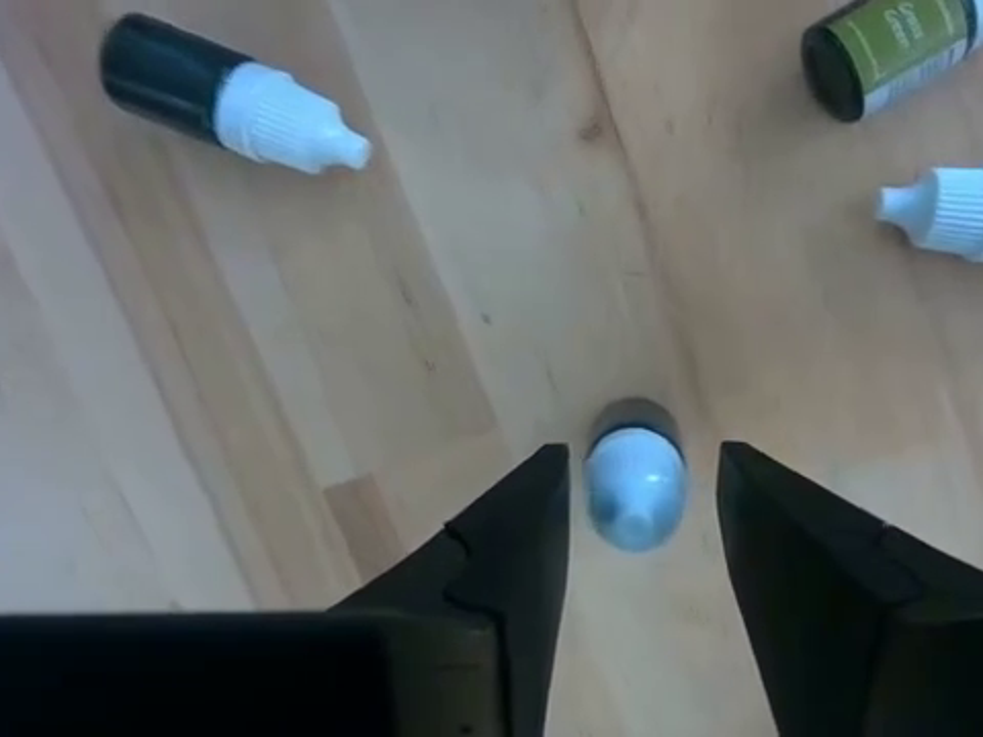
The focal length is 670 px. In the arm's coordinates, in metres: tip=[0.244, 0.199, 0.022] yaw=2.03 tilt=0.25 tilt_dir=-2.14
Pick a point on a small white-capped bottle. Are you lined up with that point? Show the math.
Small white-capped bottle: at (635, 473)
Spot straight below the gripper: (656, 479)
Offset right in the image ≈ -0.003 m
Offset up in the image ≈ 0.003 m
Image right, in the arm's axes = (cos(yaw), sin(yaw)) = (cos(2.03), sin(2.03)) = (-0.443, 0.896)
Image up, in the arm's axes = (-sin(yaw), cos(yaw)) = (-0.896, -0.443)
Move = offset right × image right + offset up × image up = -0.003 × (-0.443, 0.896) + 0.003 × (-0.896, -0.443) = (-0.001, -0.004) m
Goal = tip + move = (0.244, 0.199) + (-0.001, -0.004) = (0.243, 0.195) m
Distance to move = √((-0.001)² + (-0.004)²) = 0.004 m
Lined up (within 0.02 m)? 0.004 < 0.02, so yes
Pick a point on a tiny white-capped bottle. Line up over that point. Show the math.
Tiny white-capped bottle: at (181, 80)
Spot straight below the gripper: (656, 479)
Offset right in the image ≈ -0.088 m
Offset up in the image ≈ 0.068 m
Image right, in the arm's axes = (cos(yaw), sin(yaw)) = (cos(2.03), sin(2.03)) = (-0.443, 0.896)
Image up, in the arm's axes = (-sin(yaw), cos(yaw)) = (-0.896, -0.443)
Move = offset right × image right + offset up × image up = -0.088 × (-0.443, 0.896) + 0.068 × (-0.896, -0.443) = (-0.022, -0.109) m
Goal = tip + move = (0.244, 0.199) + (-0.022, -0.109) = (0.222, 0.090) m
Distance to move = √((-0.022)² + (-0.109)²) = 0.111 m
Lined up already (within 0.02 m)? 0.111 ≥ 0.02, so no
